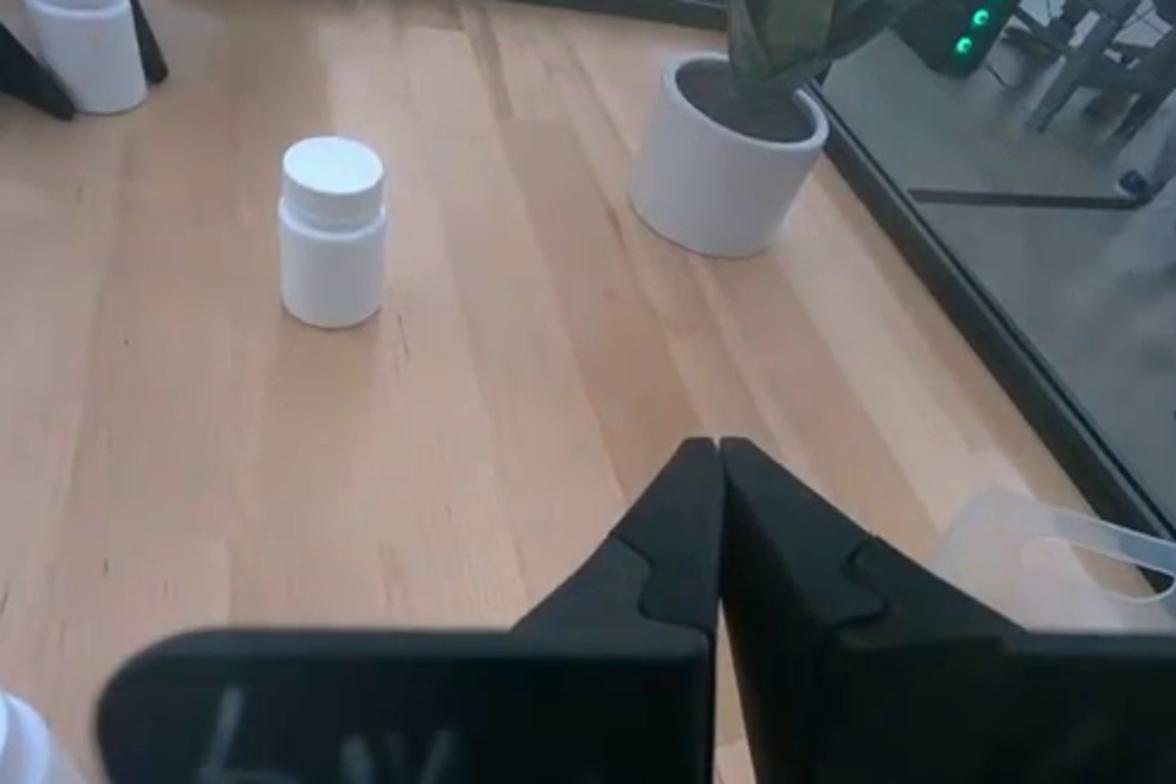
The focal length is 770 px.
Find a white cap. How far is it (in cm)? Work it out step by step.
Pixel: (333, 167)
Edges: (283, 181), (383, 181)
Span in pixels = 383 - 283 = 100 px
Actual span ≈ 3.4 cm
Depth = focal length × actual span / span in pixels = 770 × 3.4 / 100 = 26.2 cm
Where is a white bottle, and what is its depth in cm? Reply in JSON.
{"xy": [110, 65], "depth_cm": 35.9}
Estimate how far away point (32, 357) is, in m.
0.273
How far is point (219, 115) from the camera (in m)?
0.393
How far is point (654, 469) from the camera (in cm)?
32.1
